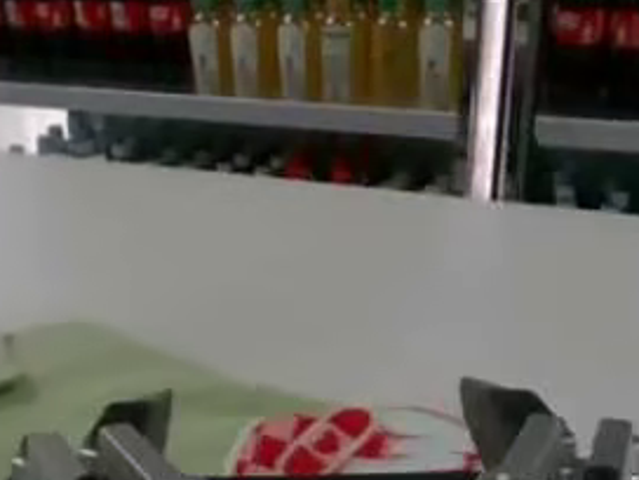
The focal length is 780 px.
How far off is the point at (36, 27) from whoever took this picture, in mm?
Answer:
Estimated at 1299mm.
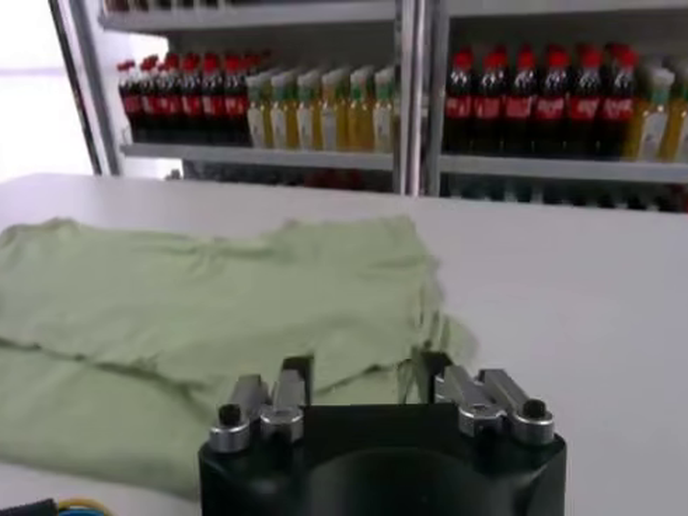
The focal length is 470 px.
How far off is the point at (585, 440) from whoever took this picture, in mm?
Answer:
Estimated at 289mm.
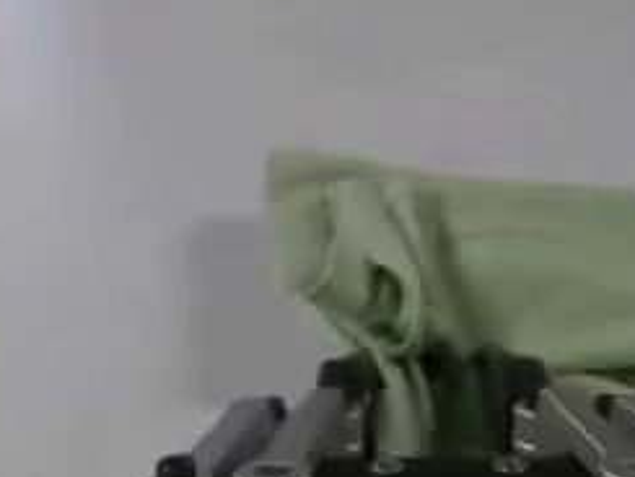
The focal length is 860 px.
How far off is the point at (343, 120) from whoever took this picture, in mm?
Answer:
Estimated at 362mm.
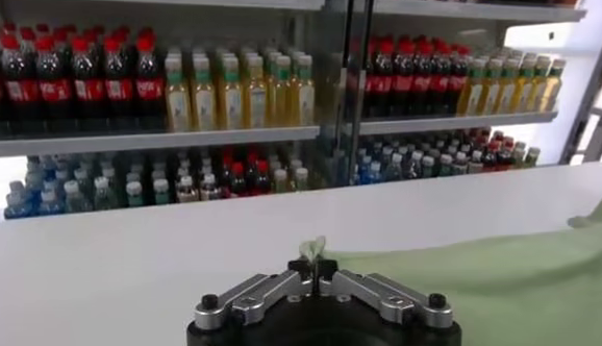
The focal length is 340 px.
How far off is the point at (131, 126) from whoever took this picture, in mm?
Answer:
Estimated at 903mm.
